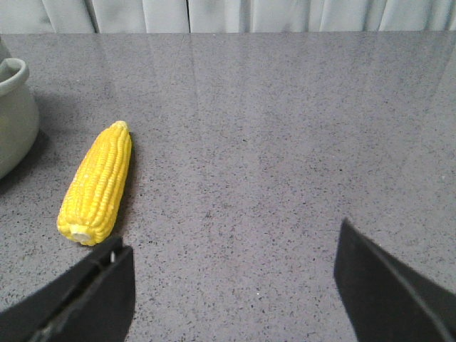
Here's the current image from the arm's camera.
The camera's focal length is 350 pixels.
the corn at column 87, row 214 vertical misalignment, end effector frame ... 3 in down
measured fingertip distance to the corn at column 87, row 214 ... 10 in
